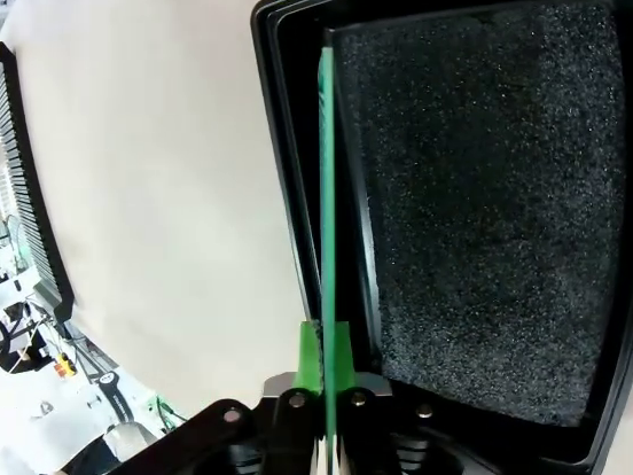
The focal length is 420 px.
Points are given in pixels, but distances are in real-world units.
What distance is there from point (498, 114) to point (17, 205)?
827 mm

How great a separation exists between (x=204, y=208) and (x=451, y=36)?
184 mm

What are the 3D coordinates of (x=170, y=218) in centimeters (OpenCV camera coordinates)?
(-10.7, -1.4, 28.9)

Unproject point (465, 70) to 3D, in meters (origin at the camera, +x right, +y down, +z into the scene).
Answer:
(0.049, -0.055, 0.122)

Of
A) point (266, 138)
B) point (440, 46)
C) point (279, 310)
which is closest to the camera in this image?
point (440, 46)

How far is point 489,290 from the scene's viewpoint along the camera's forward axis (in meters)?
0.143

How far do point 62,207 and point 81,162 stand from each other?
0.499ft

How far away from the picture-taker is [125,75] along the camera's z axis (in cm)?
26.6

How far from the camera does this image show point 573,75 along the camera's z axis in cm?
9.8

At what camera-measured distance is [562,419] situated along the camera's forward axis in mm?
135

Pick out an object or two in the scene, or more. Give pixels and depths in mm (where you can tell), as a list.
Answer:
- foam-lined black tray (624, 234): 102 mm
- PCB (327, 203)

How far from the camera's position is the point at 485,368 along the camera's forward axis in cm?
15.4

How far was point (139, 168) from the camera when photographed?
11.65 inches

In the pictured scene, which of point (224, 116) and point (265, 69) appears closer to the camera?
point (265, 69)

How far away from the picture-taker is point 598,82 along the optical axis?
93mm

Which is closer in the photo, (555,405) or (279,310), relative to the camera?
(555,405)

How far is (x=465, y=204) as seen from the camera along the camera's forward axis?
13.9 cm

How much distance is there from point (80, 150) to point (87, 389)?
2.160 ft
